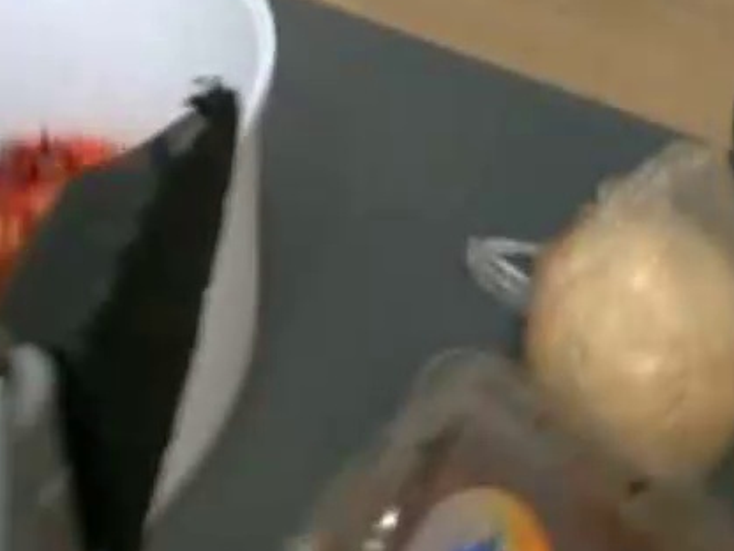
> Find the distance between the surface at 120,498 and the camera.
approx. 92 mm
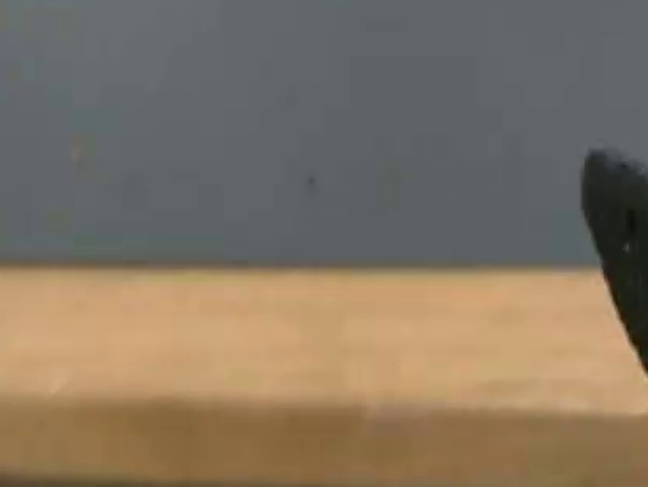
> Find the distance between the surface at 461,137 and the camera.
approx. 267 mm
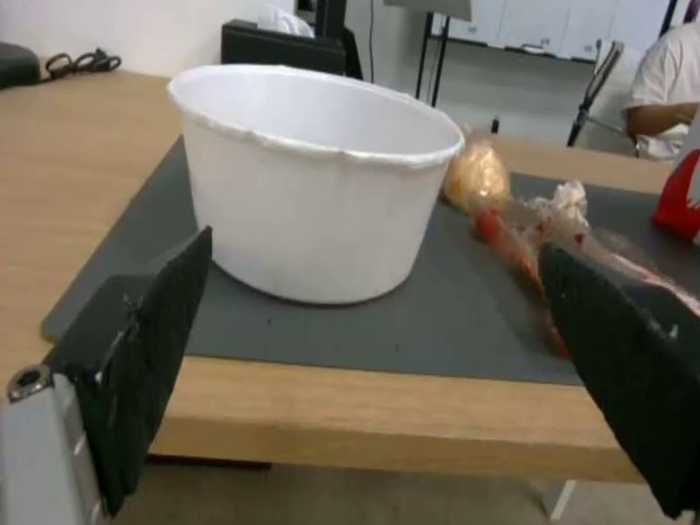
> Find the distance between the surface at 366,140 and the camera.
approx. 437 mm
